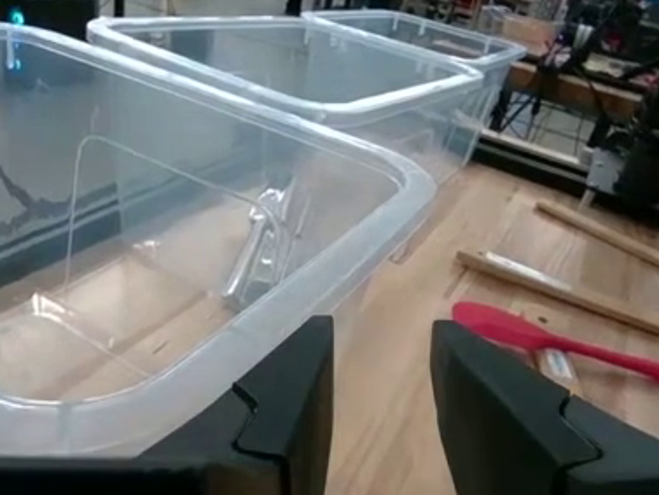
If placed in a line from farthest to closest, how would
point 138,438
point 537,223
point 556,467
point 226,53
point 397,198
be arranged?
point 537,223 → point 226,53 → point 397,198 → point 138,438 → point 556,467

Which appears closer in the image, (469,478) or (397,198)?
(469,478)

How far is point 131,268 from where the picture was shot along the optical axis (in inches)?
15.16

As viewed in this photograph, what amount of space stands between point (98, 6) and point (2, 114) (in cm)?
239.6

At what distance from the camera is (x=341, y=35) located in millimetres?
495

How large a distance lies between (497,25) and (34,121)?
68.11 inches

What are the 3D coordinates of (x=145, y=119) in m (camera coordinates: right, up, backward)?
(-0.100, 0.069, -0.310)

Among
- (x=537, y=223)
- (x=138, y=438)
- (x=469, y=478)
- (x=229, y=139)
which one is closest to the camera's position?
(x=469, y=478)

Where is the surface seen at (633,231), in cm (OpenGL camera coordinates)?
(32.5, 1.7, -60.1)

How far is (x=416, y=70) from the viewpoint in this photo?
474 millimetres

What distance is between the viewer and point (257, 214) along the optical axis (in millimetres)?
295

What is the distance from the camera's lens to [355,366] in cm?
33.8

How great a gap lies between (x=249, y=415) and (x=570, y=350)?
36.0 centimetres

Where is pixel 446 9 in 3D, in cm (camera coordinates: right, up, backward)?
(72.6, 147.5, -351.8)

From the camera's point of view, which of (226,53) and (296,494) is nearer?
(296,494)

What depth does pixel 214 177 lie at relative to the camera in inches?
11.91

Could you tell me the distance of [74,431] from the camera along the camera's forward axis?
105mm

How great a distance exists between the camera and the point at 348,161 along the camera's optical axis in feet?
0.781

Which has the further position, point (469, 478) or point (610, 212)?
point (610, 212)

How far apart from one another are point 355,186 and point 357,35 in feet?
0.955

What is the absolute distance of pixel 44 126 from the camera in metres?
0.341

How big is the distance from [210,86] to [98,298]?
0.151 meters

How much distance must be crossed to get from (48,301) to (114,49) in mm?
154
